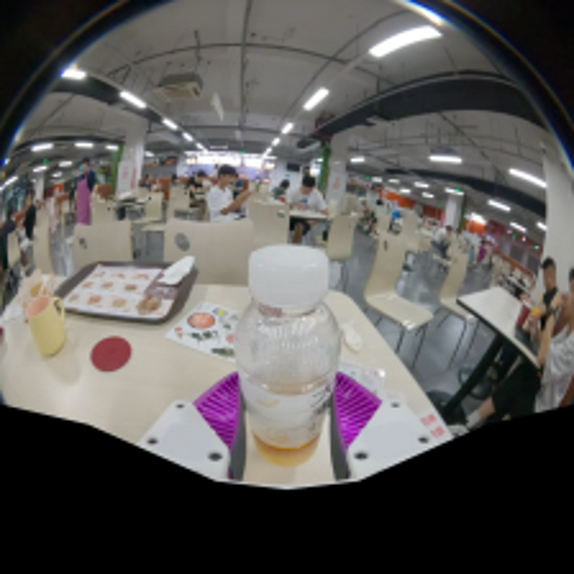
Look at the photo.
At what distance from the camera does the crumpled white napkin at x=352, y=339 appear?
44 cm

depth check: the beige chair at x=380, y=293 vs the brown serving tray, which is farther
the beige chair

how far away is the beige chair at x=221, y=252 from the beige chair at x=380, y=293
112 cm

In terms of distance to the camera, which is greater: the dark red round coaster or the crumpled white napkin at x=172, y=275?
the crumpled white napkin

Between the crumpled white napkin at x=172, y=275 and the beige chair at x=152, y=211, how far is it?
312 cm

